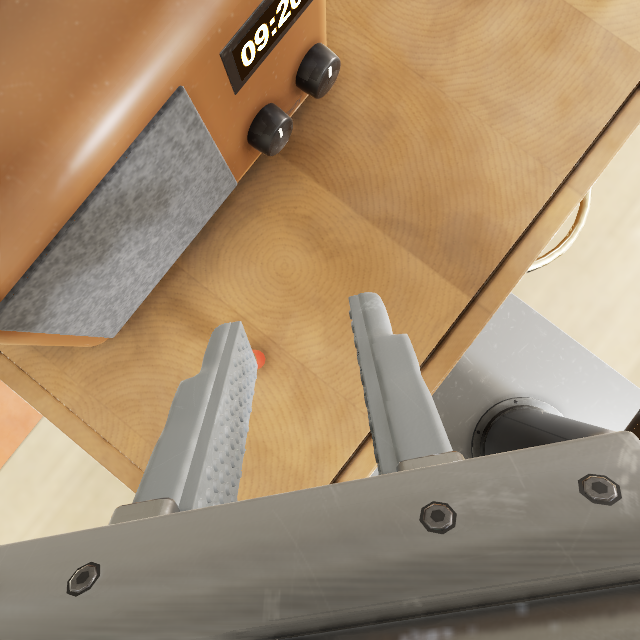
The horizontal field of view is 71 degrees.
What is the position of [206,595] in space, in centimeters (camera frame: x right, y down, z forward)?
(-1.5, 3.5, 5.7)

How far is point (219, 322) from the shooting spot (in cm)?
31.9

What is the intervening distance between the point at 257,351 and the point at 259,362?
1.1 cm

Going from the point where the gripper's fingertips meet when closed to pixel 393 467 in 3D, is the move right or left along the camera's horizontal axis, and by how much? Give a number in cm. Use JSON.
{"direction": "right", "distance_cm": 2.0}

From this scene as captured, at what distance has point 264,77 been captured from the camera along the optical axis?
0.24 metres

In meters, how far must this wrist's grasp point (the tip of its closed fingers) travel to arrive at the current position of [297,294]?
0.17

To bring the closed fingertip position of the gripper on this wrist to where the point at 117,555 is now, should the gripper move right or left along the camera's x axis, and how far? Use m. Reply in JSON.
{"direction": "left", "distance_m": 0.023}

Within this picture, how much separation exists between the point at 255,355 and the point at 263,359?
2.7 cm

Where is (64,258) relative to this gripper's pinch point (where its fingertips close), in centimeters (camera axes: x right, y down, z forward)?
(-10.6, -3.1, 4.1)

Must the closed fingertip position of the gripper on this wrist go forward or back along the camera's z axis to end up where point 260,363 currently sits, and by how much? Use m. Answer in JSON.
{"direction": "forward", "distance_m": 0.143}

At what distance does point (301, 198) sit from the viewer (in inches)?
12.74

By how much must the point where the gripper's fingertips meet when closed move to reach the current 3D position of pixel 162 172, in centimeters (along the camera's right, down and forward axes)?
(-6.9, -7.5, 6.1)

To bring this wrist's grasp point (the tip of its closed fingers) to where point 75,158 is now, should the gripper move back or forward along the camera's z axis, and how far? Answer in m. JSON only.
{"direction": "forward", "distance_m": 0.020}

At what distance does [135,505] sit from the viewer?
0.279 feet

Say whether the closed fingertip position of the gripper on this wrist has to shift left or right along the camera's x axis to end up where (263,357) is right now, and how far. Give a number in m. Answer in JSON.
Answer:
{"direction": "left", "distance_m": 0.033}

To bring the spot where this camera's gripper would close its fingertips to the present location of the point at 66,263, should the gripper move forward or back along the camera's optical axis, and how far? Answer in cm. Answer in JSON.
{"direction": "forward", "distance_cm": 4.5}

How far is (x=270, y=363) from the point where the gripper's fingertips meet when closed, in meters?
0.17

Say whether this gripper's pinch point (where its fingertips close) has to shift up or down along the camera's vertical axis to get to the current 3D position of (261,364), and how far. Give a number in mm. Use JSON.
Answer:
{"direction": "down", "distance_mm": 26}

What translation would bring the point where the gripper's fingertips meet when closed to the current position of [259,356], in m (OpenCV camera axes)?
(-0.033, 0.020, 0.140)
